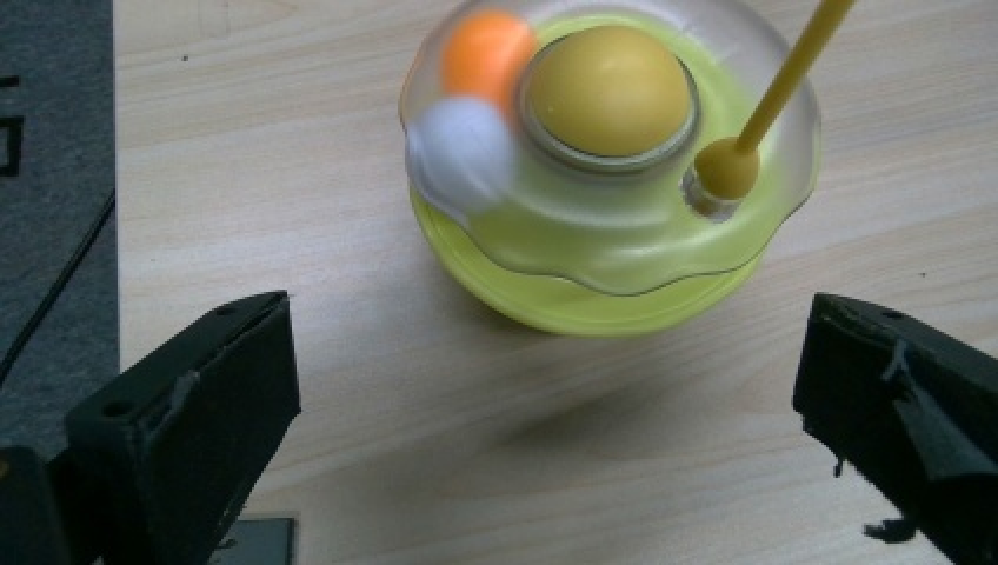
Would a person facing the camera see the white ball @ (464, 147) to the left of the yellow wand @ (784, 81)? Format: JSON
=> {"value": "no"}
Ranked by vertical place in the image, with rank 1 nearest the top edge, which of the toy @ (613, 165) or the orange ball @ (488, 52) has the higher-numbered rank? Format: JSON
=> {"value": "the toy"}
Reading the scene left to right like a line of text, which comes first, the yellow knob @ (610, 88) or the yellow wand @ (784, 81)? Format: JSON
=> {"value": "the yellow knob"}
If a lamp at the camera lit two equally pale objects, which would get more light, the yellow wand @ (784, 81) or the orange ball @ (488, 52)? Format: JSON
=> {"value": "the yellow wand"}
